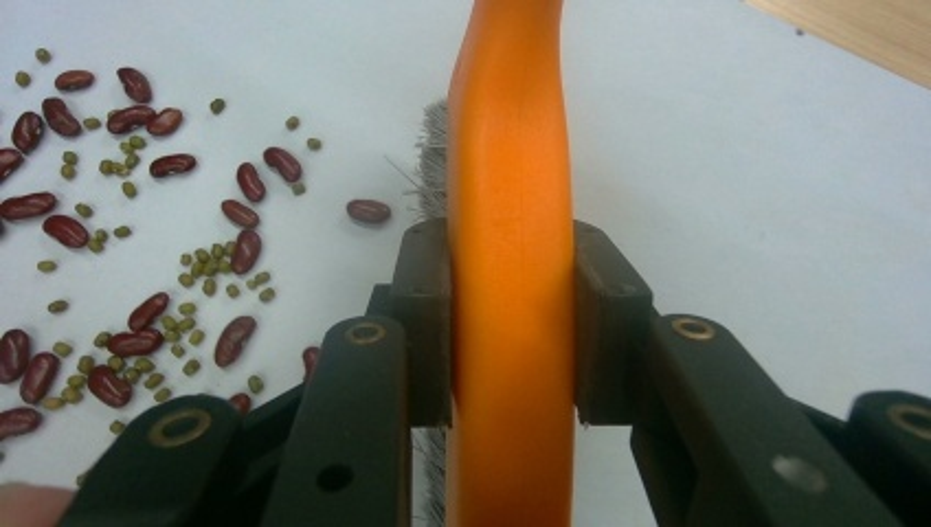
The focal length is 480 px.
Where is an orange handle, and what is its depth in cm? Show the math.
Location: (508, 462)
Opposite edges: (453, 263), (571, 263)
Size in pixels = 571 - 453 = 118 px
Actual size ≈ 2.0 cm
Depth = focal length × actual size / size in pixels = 480 × 2.0 / 118 = 8.1 cm
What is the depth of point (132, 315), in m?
0.158
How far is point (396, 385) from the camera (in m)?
0.061
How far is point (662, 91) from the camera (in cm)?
21.3
